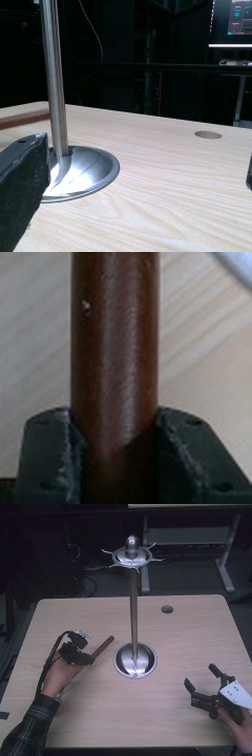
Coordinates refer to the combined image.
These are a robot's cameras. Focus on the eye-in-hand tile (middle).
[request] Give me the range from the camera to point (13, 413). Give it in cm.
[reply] Approx. 14.0 cm.
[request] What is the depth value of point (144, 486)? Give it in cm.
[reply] Approx. 9.5 cm.
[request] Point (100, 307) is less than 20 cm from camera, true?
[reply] Yep.
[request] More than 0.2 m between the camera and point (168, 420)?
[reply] Nope.
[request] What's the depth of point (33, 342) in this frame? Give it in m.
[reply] Approx. 0.146 m.
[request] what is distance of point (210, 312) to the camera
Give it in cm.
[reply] Approx. 15.7 cm.
